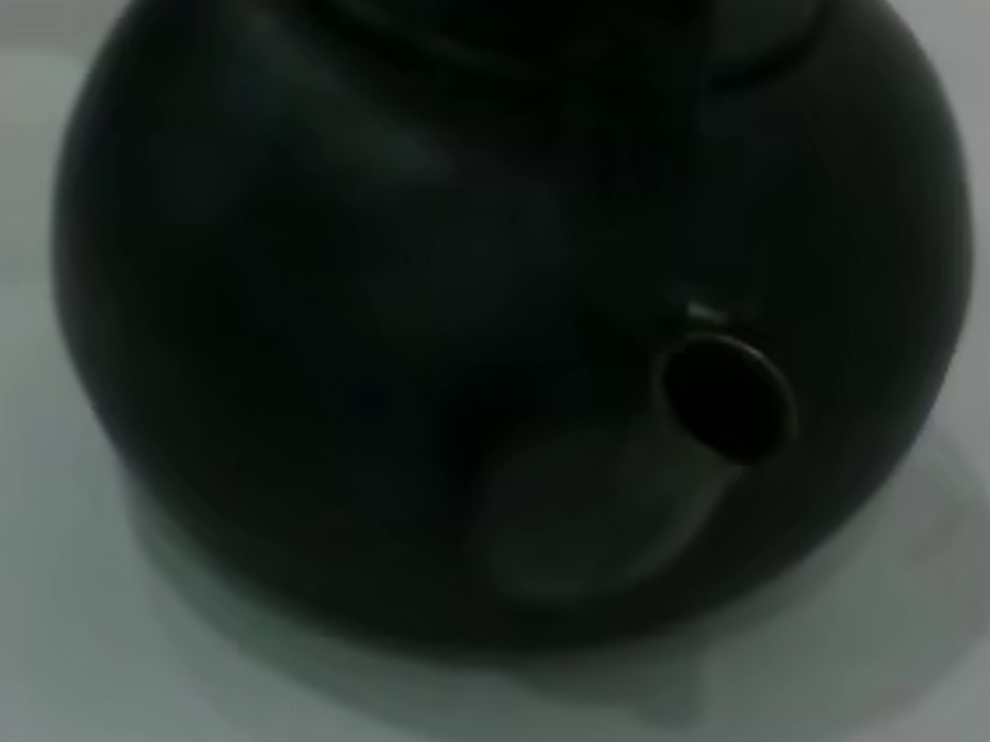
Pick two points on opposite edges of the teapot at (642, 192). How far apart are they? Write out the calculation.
Real span ≈ 12.2 cm
Edges: (57, 192), (967, 192)
Apparent span = 967 - 57 = 910 px
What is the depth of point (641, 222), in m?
0.247
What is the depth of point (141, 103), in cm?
27.7
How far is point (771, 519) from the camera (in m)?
0.275
